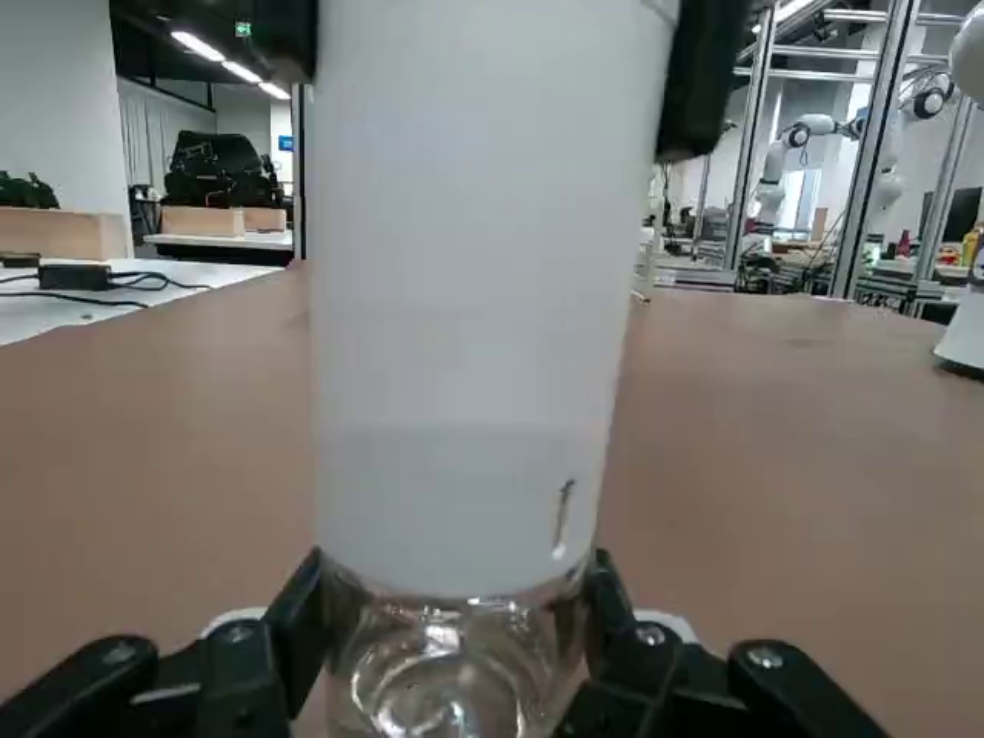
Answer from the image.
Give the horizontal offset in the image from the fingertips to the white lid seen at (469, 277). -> right by 5 millimetres
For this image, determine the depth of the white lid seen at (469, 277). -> 101 millimetres
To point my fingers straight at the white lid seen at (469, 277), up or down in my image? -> up
